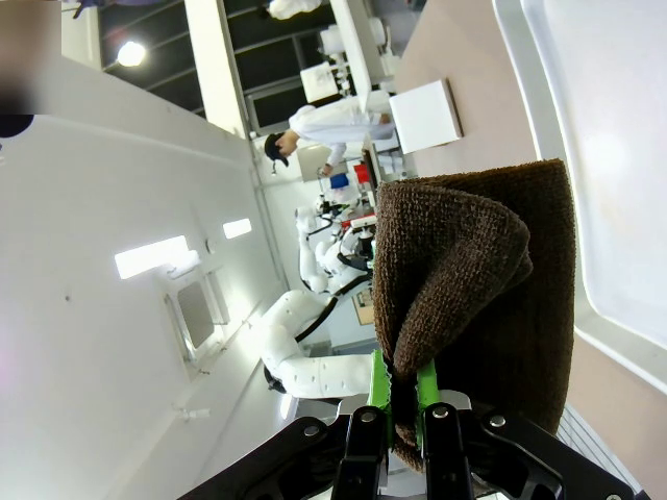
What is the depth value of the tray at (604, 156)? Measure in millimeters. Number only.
238
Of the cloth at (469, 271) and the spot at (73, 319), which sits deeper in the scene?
spot at (73, 319)
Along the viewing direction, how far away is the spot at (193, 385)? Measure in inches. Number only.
103.4
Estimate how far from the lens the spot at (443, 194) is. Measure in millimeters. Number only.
121
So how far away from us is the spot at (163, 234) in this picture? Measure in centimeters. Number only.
277.9
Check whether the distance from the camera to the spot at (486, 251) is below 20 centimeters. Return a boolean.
true
